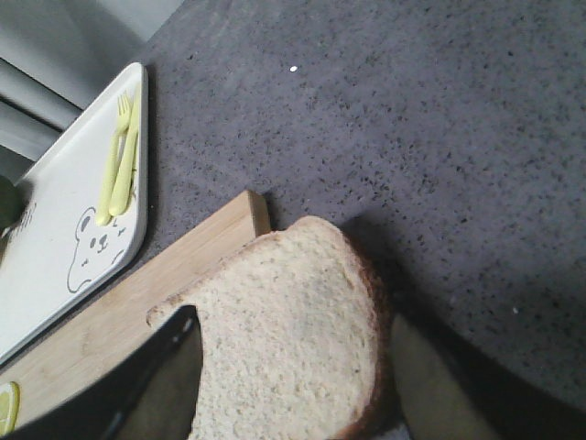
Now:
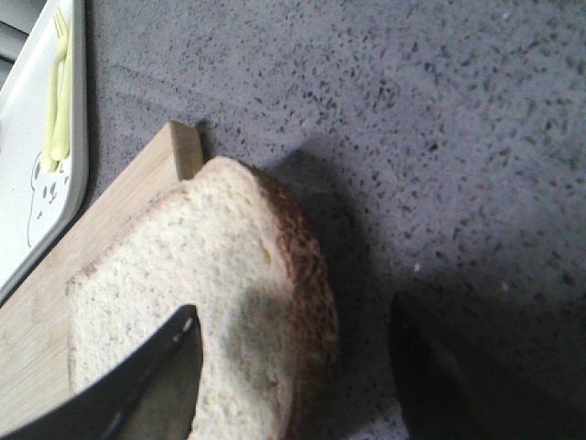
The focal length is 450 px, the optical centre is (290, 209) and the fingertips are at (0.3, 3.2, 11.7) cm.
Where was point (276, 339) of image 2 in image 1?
[359, 339]
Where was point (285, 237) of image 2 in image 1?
[365, 271]
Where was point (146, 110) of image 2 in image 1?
[211, 180]
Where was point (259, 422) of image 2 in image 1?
[345, 398]
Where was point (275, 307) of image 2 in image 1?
[358, 318]
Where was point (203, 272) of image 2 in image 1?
[294, 296]
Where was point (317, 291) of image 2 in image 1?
[387, 309]
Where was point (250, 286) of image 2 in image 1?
[336, 304]
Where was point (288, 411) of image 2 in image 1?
[371, 386]
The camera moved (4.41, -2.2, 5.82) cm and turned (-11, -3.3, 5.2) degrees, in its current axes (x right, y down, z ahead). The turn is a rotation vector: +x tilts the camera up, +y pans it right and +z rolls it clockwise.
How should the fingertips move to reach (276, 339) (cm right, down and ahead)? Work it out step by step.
Match in image 1: (359, 339)
Lens distortion: small
With the camera's turn undone = (359, 339) rotated by (11, 3.3, -5.2) degrees = (390, 243)
Parallax in x = 390 − 276 = 114 px
Pixels from centre = 390 − 290 = 100 px
Depth = (focal length × move right − pixels from centre × move ahead) ÷ parallax = (450 × 4.41 − 100 × 5.82) ÷ 114 = (1984.5 − 582) ÷ 114 = 1402.5 ÷ 114 = 12.3 cm
Right of the camera = (x − centre x) × depth ÷ focal length = (276 − 290) × 12.3 ÷ 450 = -0.4 cm
Down from the camera = (y − centre y) × depth ÷ focal length = (339 − 209) × 12.3 ÷ 450 = 3.6 cm
Offset = (right, down, depth) − fingertips = (-0.4, 3.6, 12.3) − (0.3, 3.2, 11.7) = (-0.7, 0.4, 0.6) cm
Between the fingers? yes
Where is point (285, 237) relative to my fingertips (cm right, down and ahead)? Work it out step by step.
Match in image 1: (365, 271)
Lens distortion: small
With the camera's turn undone = (365, 271) rotated by (11, 3.3, -5.2) degrees = (393, 176)
Parallax in x = 393 − 285 = 108 px
Pixels from centre = 393 − 290 = 103 px
Depth = (focal length × move right − pixels from centre × move ahead) ÷ parallax = (450 × 4.41 − 103 × 5.82) ÷ 108 = (1984.5 − 599.46) ÷ 108 = 1385.04 ÷ 108 = 12.8 cm
Right of the camera = (x − centre x) × depth ÷ focal length = (285 − 290) × 12.8 ÷ 450 = -0.1 cm
Down from the camera = (y − centre y) × depth ÷ focal length = (237 − 209) × 12.8 ÷ 450 = 0.8 cm
Offset = (right, down, depth) − fingertips = (-0.1, 0.8, 12.8) − (0.3, 3.2, 11.7) = (-0.4, -2.4, 1.1) cm
Between the fingers? no
